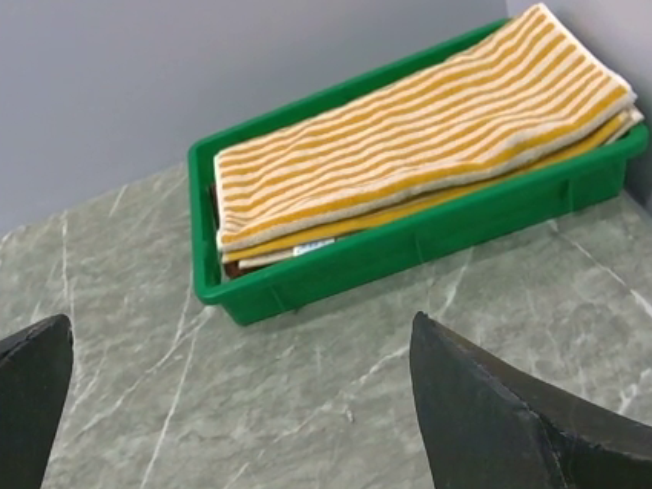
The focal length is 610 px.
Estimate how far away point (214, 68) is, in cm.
70.4
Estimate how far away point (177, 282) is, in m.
0.62
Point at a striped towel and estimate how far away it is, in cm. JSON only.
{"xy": [517, 98], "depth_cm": 51.9}
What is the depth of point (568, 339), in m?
0.42
